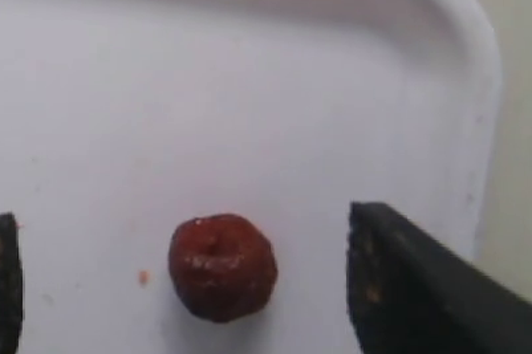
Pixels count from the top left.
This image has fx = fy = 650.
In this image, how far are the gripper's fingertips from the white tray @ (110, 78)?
About 59 mm.

